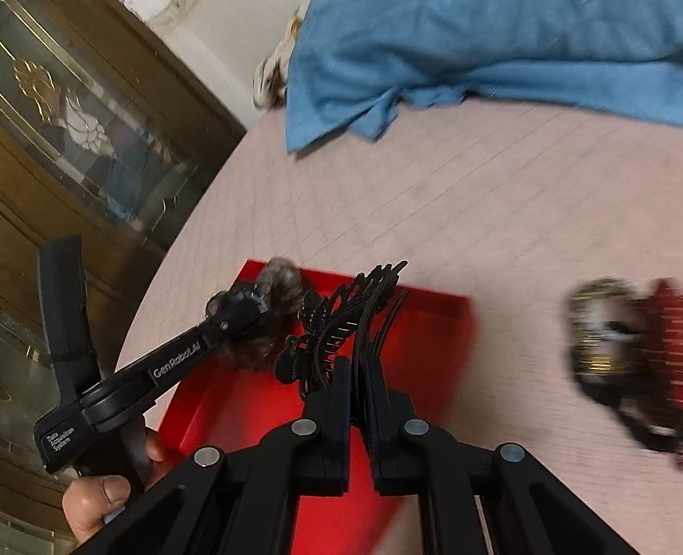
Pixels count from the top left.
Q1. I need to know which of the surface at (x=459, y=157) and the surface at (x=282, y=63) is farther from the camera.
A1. I'd go with the surface at (x=282, y=63).

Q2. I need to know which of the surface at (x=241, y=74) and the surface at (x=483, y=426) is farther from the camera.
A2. I'd go with the surface at (x=241, y=74).

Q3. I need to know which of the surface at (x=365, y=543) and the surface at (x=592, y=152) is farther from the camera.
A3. I'd go with the surface at (x=592, y=152).

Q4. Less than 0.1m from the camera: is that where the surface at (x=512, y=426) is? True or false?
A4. false

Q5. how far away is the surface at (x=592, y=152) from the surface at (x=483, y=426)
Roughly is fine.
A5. Looks like 0.26m.

